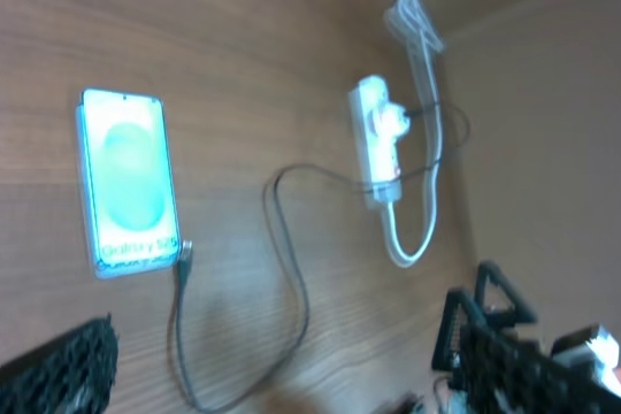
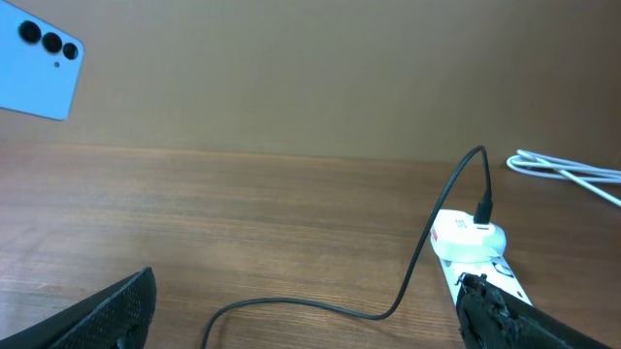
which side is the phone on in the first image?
Left.
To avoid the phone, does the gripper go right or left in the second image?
Right.
